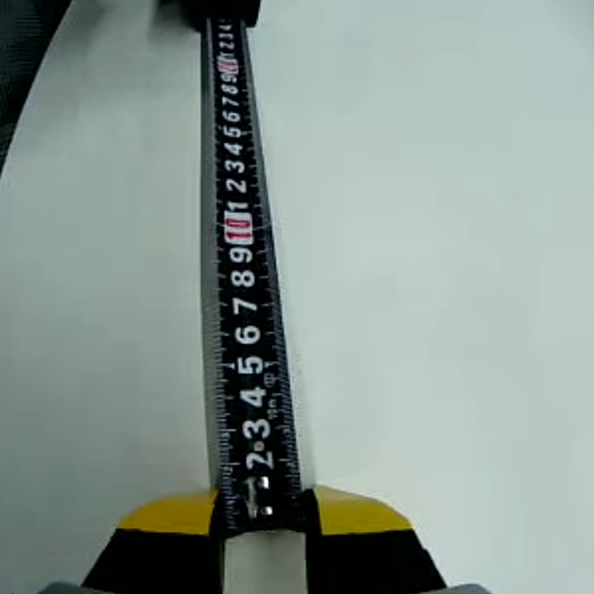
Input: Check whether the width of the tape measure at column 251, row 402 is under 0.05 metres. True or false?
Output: True
